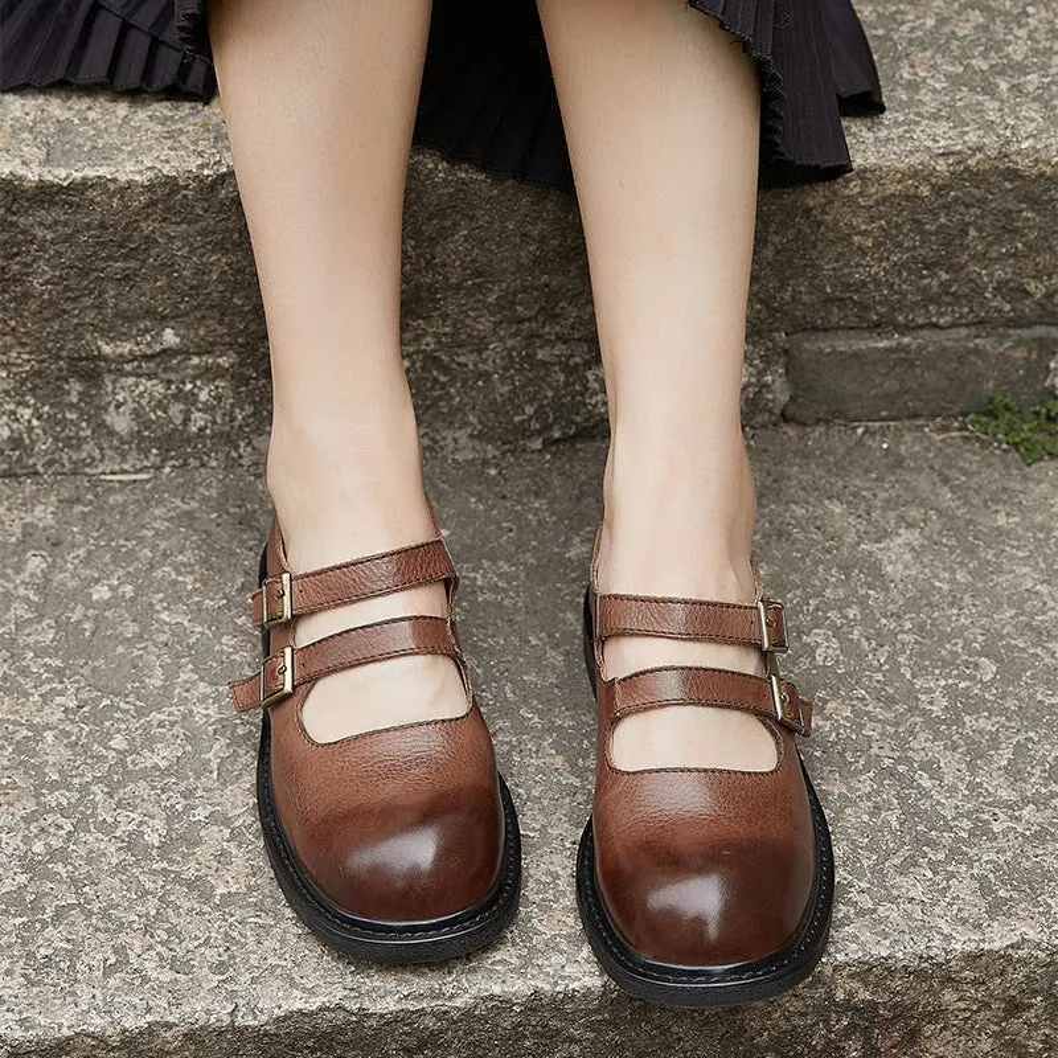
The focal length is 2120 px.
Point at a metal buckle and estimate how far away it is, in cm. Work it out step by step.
Position in the image: (784, 704)
Endpoints: (769, 672), (799, 734)
Size in the image = √((799 - 769)² + (734 - 672)²) = 69 px
True size ≈ 2.9 cm
Distance from the camera = focal length × true size / size in the image = 2120 × 2.9 / 69 = 89.1 cm
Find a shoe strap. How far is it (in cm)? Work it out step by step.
Position in the image: (344, 656)
Endpoints: (230, 691), (450, 624)
Size in the image = √((450 - 230)² + (691 - 624)²) = 230 px
True size ≈ 9.7 cm
Distance from the camera = focal length × true size / size in the image = 2120 × 9.7 / 230 = 89.4 cm
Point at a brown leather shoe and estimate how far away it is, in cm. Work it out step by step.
Position in the image: (700, 831)
Endpoints: (680, 601), (720, 1005)
Size in the image = √((720 - 680)² + (1005 - 601)²) = 406 px
True size ≈ 16.4 cm
Distance from the camera = focal length × true size / size in the image = 2120 × 16.4 / 406 = 85.6 cm
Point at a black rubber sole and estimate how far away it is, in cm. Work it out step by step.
Position in the image: (704, 980)
Endpoints: (577, 853), (799, 980)
Size in the image = √((799 - 577)² + (980 - 853)²) = 256 px
True size ≈ 10.2 cm
Distance from the camera = focal length × true size / size in the image = 2120 × 10.2 / 256 = 84.5 cm
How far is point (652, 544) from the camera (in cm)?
90.6
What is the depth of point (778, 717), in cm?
89.1
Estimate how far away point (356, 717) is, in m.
0.882
